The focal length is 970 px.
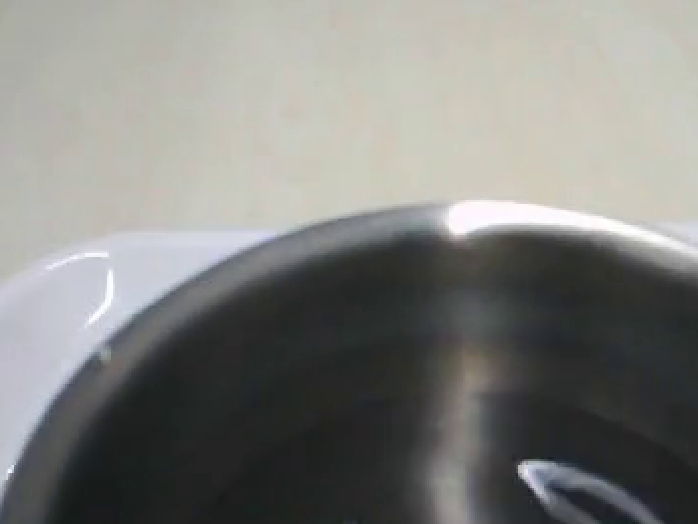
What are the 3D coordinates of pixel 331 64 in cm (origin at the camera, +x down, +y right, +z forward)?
(-6.6, -0.6, 32.7)

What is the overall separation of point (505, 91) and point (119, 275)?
0.137m

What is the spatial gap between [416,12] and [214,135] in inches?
4.07

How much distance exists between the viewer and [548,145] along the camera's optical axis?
0.272 metres

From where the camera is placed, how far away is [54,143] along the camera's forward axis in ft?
0.980

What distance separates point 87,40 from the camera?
1.180 feet

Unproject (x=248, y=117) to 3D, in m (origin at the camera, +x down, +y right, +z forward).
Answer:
(-0.044, -0.031, 0.302)

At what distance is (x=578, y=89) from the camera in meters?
0.297

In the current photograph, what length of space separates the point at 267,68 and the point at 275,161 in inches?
2.46

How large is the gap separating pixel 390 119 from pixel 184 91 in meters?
0.071

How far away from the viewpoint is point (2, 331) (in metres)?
0.211

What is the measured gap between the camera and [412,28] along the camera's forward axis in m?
0.344

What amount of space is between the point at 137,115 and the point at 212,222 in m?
0.069

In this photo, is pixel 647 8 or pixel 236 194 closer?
pixel 236 194

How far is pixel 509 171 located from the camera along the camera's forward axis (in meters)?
0.263

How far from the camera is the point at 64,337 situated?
21.7cm

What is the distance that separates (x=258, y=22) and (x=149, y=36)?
39 mm

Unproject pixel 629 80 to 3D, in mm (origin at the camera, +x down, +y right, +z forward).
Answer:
(-57, 88, 298)

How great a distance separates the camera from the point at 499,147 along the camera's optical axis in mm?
274

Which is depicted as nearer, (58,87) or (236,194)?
(236,194)
